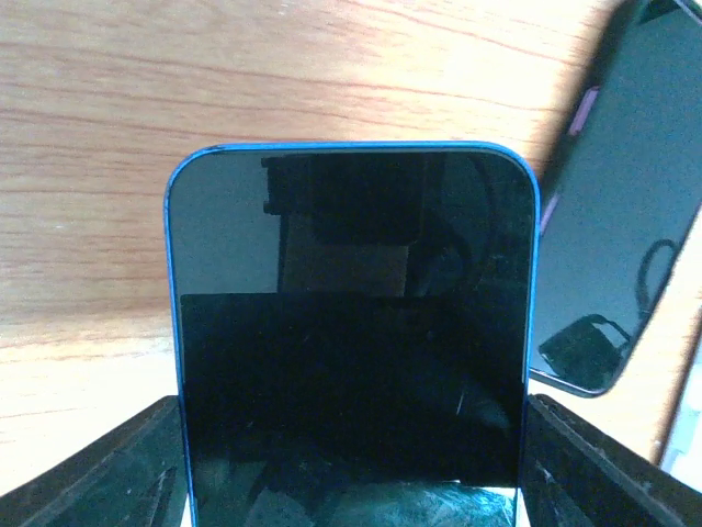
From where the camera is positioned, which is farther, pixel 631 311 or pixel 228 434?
pixel 631 311

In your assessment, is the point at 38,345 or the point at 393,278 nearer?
the point at 393,278

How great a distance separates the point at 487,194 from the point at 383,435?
5.2 centimetres

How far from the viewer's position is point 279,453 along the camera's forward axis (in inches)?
3.45

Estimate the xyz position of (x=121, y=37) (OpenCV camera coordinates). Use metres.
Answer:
(-0.058, -0.058, 0.109)

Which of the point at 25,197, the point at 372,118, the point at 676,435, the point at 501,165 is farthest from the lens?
the point at 676,435

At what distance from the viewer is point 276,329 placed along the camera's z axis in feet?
0.28

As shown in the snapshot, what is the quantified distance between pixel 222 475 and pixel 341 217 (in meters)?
0.06

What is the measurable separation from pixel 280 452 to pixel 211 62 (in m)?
0.10

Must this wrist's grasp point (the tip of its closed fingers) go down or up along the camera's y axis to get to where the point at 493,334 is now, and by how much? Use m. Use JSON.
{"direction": "up", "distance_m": 0.021}

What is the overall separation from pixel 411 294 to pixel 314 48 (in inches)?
3.33

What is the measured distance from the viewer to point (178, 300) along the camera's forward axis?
8.4 centimetres

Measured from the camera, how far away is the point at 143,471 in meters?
0.07

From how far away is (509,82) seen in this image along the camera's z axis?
15.0 centimetres

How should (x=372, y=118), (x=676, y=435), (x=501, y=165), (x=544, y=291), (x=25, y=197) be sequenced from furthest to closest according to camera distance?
(x=676, y=435), (x=544, y=291), (x=372, y=118), (x=25, y=197), (x=501, y=165)

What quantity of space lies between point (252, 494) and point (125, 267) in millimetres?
71

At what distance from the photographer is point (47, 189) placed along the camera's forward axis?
4.34 inches

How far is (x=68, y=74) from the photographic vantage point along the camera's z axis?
10.7cm

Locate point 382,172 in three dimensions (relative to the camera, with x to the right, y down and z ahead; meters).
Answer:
(0.006, -0.017, 0.080)

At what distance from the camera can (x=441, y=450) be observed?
0.285ft

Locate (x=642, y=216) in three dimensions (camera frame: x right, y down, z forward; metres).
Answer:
(0.116, -0.019, 0.168)

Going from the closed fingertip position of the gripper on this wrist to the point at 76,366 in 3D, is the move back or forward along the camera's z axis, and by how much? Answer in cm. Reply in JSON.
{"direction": "forward", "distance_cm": 2.5}

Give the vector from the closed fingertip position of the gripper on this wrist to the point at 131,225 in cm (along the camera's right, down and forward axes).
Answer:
(-6.1, -4.6, 2.4)

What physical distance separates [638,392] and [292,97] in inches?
8.33

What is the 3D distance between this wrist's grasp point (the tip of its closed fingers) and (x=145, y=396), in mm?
71

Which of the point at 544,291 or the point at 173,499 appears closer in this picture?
the point at 173,499

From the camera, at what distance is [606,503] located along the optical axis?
63mm
